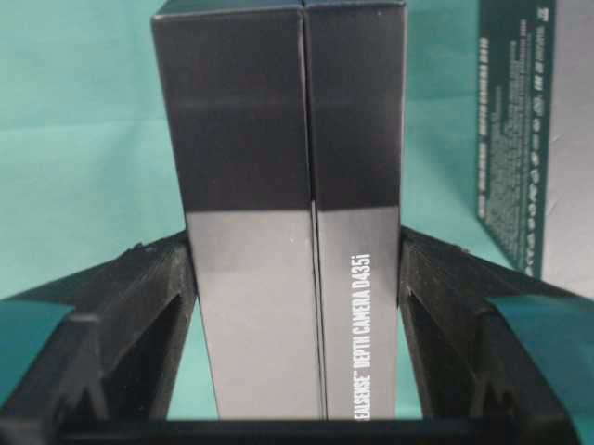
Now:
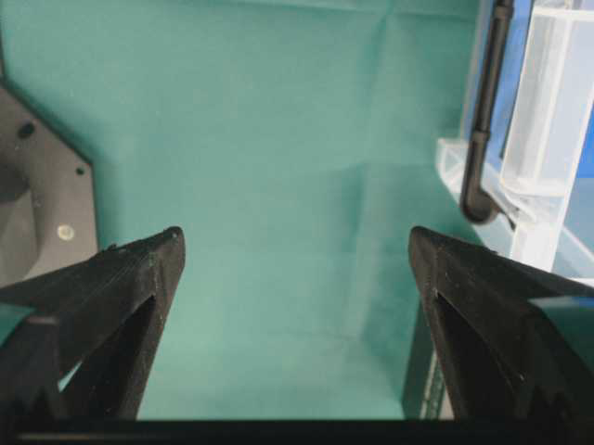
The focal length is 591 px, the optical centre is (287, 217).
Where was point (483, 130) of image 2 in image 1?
out of view
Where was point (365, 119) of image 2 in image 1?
out of view
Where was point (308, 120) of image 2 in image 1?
out of view
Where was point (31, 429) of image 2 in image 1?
on the gripper
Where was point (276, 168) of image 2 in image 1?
out of view
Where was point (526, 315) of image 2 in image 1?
on the gripper
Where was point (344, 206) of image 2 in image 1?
out of view
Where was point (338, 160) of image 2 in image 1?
out of view
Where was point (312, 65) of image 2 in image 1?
out of view
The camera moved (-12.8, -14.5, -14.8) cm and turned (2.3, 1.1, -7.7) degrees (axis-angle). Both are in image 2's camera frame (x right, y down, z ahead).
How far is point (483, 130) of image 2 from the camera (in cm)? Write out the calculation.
Match in image 1: out of view, so can't triangulate
Estimated depth ≈ 29.9 cm
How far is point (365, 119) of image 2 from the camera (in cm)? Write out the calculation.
Match in image 1: out of view, so can't triangulate
Estimated depth ≈ 39.6 cm
